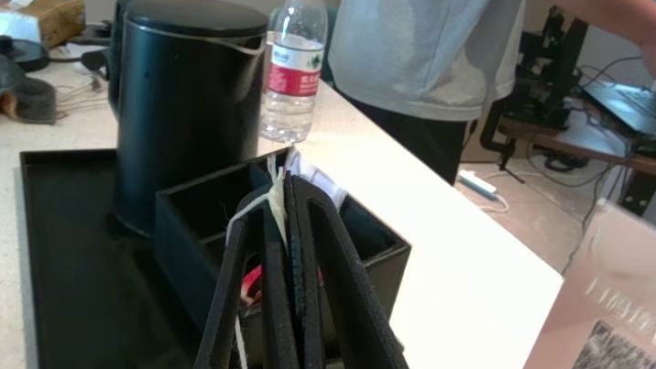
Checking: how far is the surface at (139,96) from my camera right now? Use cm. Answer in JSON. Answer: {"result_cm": 46.9}
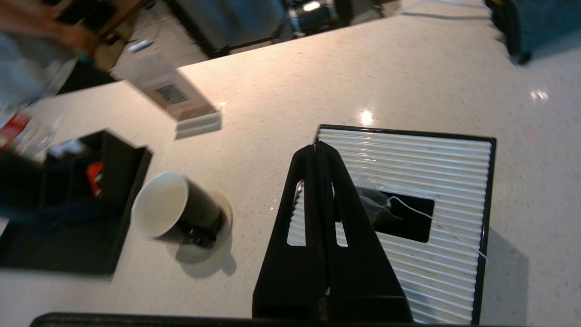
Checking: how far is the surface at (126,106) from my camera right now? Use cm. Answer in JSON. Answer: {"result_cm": 68.4}
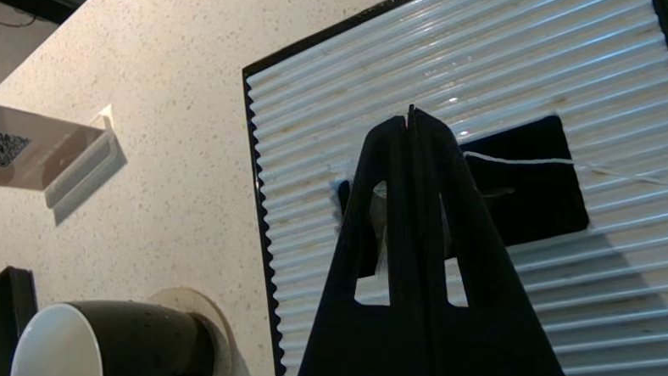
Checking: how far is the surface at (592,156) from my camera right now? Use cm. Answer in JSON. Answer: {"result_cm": 13.0}
